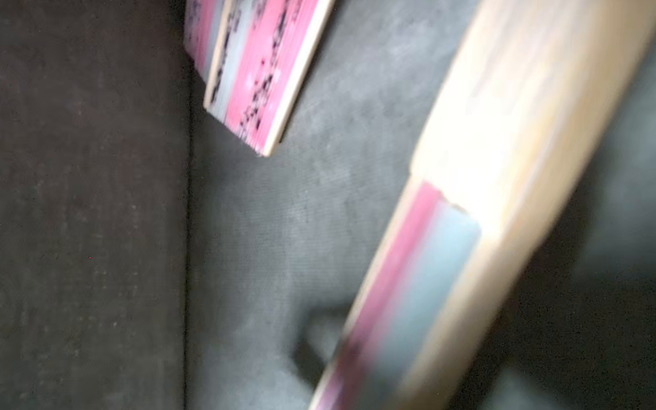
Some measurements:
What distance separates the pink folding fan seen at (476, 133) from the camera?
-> 2 inches.
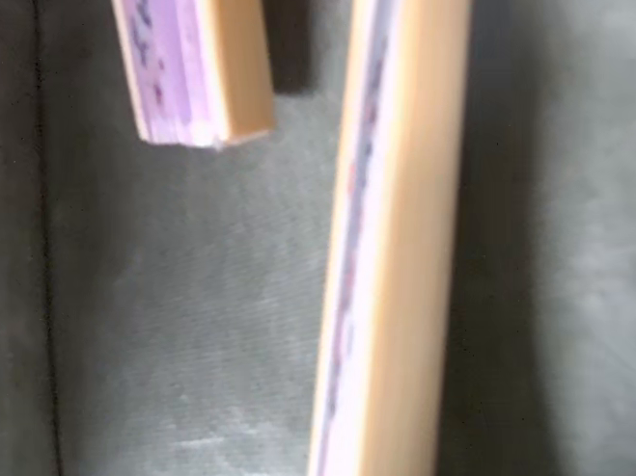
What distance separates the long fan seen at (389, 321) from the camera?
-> 3 inches.
